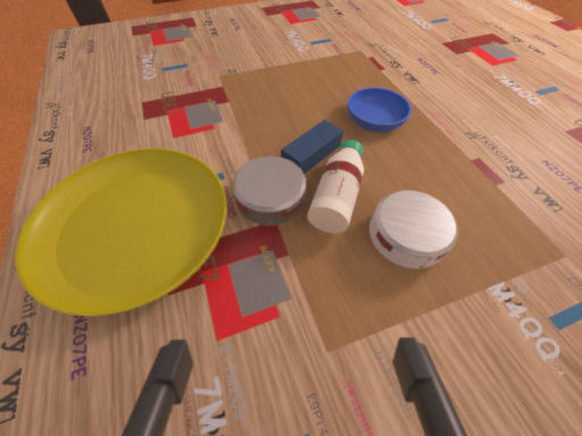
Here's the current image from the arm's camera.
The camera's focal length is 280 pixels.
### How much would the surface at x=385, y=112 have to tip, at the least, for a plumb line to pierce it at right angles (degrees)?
0

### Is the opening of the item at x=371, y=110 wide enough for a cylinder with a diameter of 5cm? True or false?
True

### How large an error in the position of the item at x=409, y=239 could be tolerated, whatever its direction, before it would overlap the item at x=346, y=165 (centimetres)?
2

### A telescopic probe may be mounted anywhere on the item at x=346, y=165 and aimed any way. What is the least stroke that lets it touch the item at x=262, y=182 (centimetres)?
1

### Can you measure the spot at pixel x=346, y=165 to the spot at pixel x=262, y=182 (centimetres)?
10

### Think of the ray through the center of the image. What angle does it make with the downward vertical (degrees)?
34

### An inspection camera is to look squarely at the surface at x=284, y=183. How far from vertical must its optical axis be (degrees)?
0

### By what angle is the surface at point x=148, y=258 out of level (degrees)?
0

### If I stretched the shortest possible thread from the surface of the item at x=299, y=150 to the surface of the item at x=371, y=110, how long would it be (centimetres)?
4

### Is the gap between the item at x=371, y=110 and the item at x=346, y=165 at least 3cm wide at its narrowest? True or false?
True

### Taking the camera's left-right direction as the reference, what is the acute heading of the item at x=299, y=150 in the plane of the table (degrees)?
46

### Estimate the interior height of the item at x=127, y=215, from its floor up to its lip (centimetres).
2

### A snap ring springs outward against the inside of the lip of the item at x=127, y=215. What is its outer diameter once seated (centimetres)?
21

